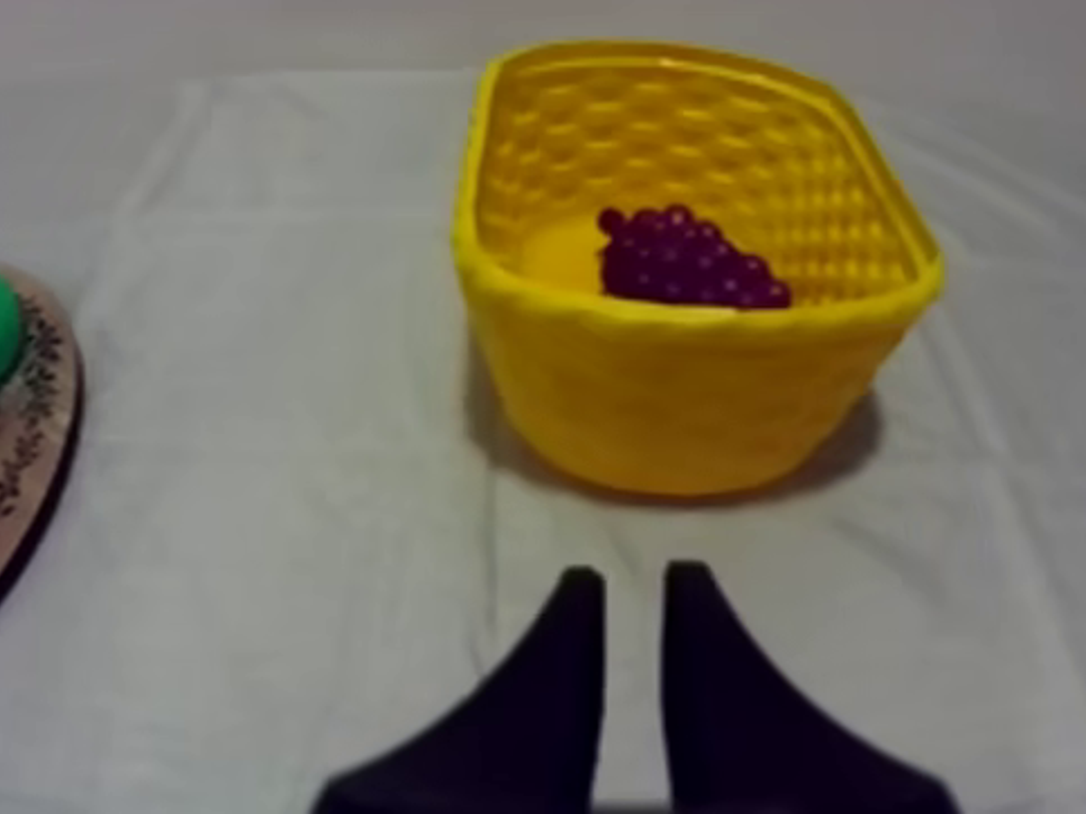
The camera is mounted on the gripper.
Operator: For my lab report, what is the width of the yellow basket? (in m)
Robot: 0.156
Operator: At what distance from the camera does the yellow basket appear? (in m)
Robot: 0.283
